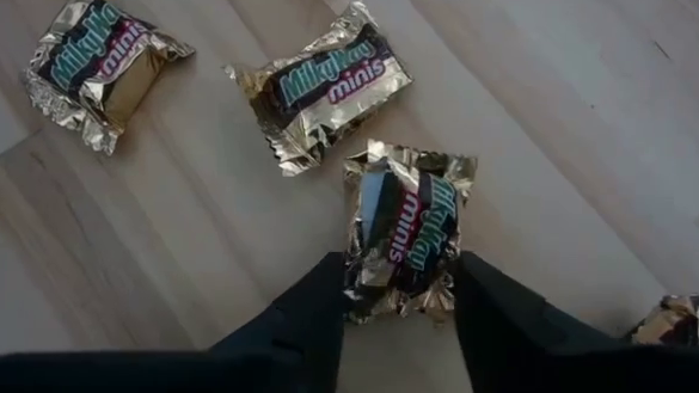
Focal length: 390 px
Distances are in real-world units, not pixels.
distance from pixel (178, 221) to pixel (111, 123) is roughly 1.3 in
Taking depth into account, pixel (360, 12) and pixel (13, 228) are 4.7 in apart.
Pixel (262, 23) appears at a camera distance of 4.8 in.
In camera coordinates, pixel (587, 235) has a depth of 4.5 in.
The real-world distance between pixel (262, 23) and pixel (587, 235) is approximately 4.7 in.
From the viewpoint of this photo, pixel (360, 12) is 4.8 in away.
Pixel (512, 203) has a depth from the camera of 4.5 in.
